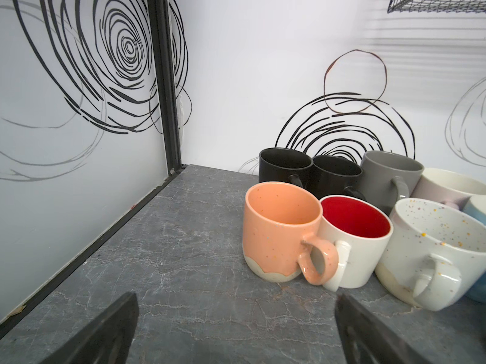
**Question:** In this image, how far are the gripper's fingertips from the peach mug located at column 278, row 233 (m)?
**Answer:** Something like 0.124 meters.

